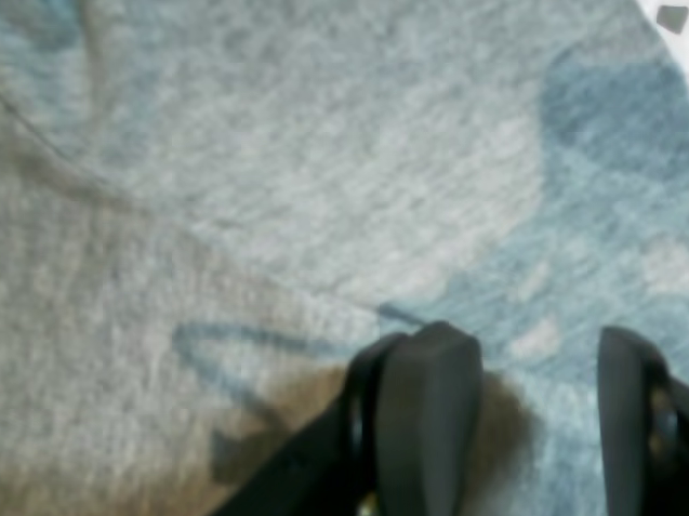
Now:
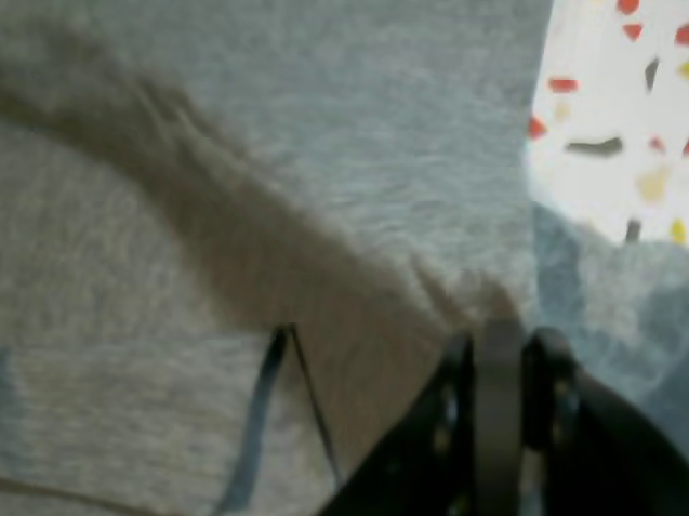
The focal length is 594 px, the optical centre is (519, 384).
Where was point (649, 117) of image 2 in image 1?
hidden
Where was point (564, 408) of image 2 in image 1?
on the gripper
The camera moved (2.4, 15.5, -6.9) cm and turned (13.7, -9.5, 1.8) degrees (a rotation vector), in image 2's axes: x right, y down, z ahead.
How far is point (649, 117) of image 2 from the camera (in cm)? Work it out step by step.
Match in image 1: hidden, so can't triangulate
Estimated depth ~ 20.8 cm
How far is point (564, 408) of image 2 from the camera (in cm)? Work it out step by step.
Match in image 1: it moves with the camera, so can't triangulate
Estimated depth ~ 9.2 cm
